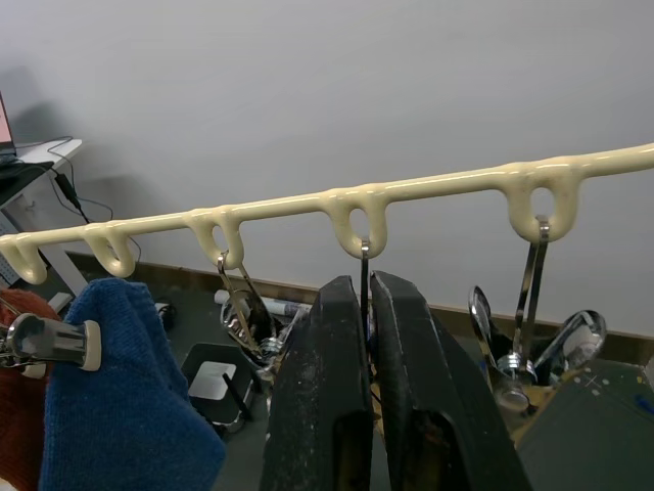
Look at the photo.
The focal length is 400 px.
1. I'm trying to tell which is farther from the camera, the spot at column 99, row 398 or the spot at column 376, row 342.
A: the spot at column 99, row 398
B: the spot at column 376, row 342
A
2. which of the spot at column 491, row 422 and the spot at column 73, row 403 does the camera see from farther away
A: the spot at column 491, row 422
B: the spot at column 73, row 403
B
3. The spot at column 415, row 347 closer than 0.03 metres to the lens?
A: Yes
B: No
B
4. Give me the depth of the spot at column 152, row 432.
A: 0.185 metres
B: 0.374 metres
A
5. What is the depth value of the spot at column 415, row 368?
A: 0.035 metres
B: 0.065 metres
B
6. Determine the distance from the spot at column 73, row 403 to the spot at column 152, row 432.
A: 0.008 metres
B: 0.023 metres
C: 0.038 metres
D: 0.014 metres
C
7. Taking depth into account, what's the distance between the spot at column 415, row 368 and the spot at column 491, row 422?
A: 0.128 metres
B: 0.029 metres
C: 0.014 metres
D: 0.061 metres
C
8. How far is the spot at column 376, row 342 to the spot at column 415, row 347?
0.017 metres.
